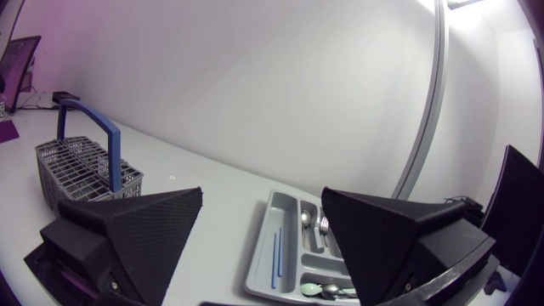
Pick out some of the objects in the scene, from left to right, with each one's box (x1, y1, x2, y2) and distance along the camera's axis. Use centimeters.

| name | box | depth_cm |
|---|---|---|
| gray cutlery tray | [245, 190, 360, 305] | 34.0 |
| metal spoon | [301, 210, 311, 248] | 53.6 |
| light green spoon | [301, 283, 322, 297] | 27.0 |
| metal fork | [319, 217, 329, 247] | 52.0 |
| metal spoon | [322, 284, 358, 299] | 27.6 |

